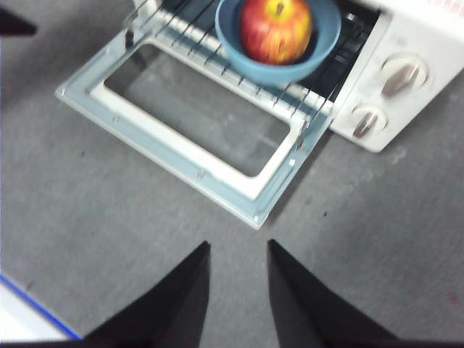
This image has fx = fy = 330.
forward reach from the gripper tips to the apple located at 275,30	22.7 cm.
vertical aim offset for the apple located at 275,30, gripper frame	Up: 8.6 cm.
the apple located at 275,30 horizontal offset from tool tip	Right: 3.5 cm.
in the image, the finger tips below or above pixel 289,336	Above.
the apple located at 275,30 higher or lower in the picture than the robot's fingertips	Higher.
